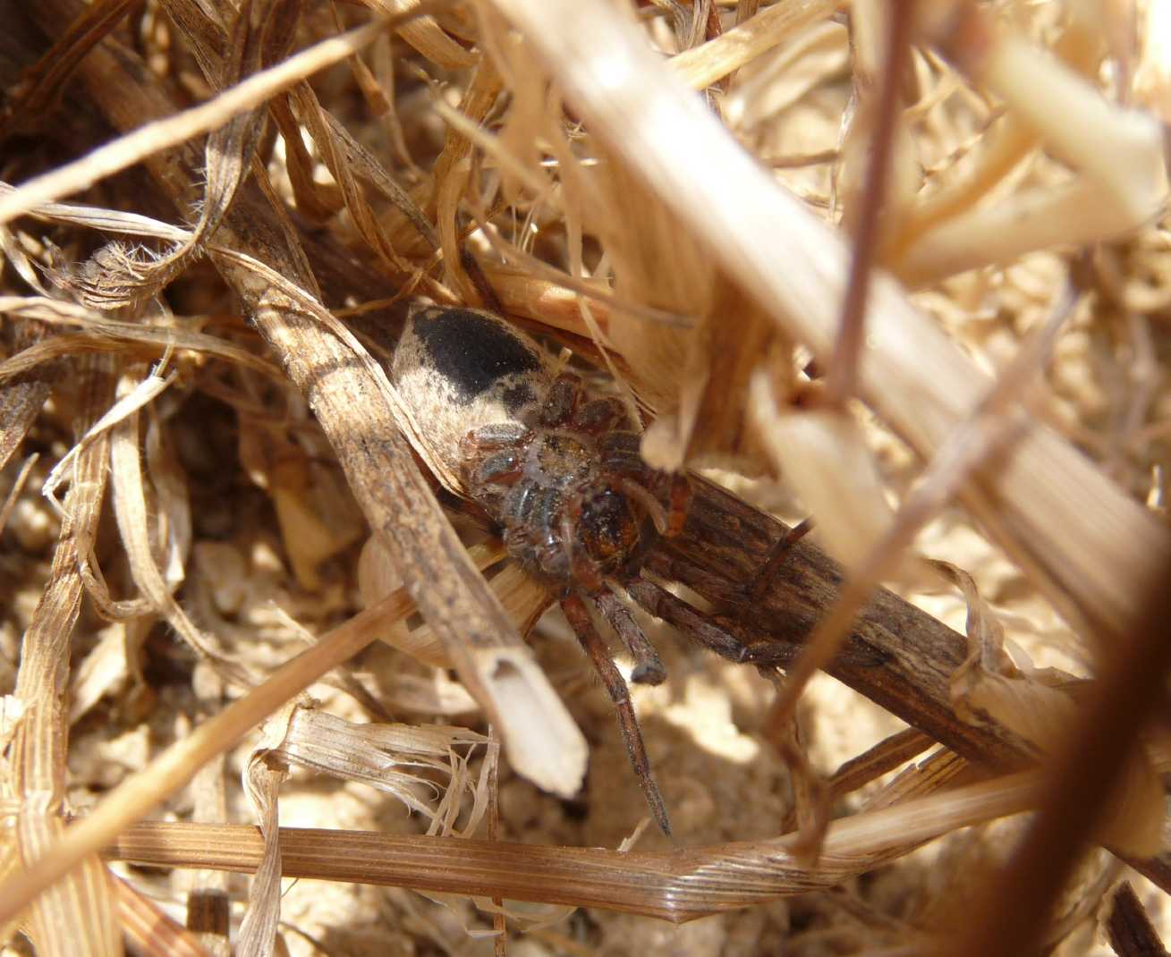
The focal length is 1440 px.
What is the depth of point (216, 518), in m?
0.090
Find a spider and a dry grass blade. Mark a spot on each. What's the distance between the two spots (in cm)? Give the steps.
Spider: at (546, 480), depth ≈ 8.1 cm
Dry grass blade: at (593, 872), depth ≈ 6.7 cm
Difference in the image plane ≈ 1.8 cm
Depth difference = 8.1 - 6.7 = 1.4 cm
Distance = √(difference in the image plane² + depth difference²) = √(1.8² + 1.4²) = 2.3 cm
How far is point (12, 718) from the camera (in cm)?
6.9
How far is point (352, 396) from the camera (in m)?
0.071
